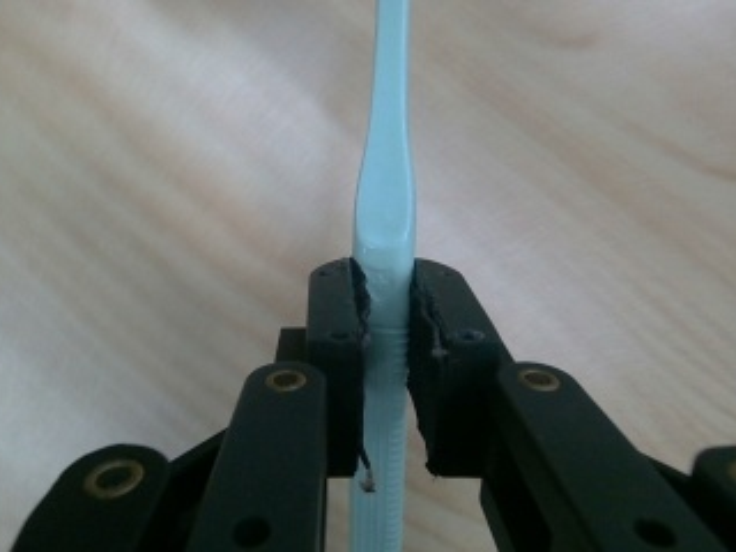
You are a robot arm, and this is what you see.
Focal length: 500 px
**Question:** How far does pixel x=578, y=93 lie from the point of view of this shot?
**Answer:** 0.152m

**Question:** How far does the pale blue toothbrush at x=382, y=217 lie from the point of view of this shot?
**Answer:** 0.097m

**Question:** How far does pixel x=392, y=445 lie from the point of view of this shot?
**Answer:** 0.101m

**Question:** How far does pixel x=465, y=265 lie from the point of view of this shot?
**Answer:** 0.147m

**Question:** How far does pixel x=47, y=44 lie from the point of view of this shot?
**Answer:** 0.131m

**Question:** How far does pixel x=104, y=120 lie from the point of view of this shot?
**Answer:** 0.133m

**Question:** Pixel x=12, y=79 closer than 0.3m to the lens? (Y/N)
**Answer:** Y

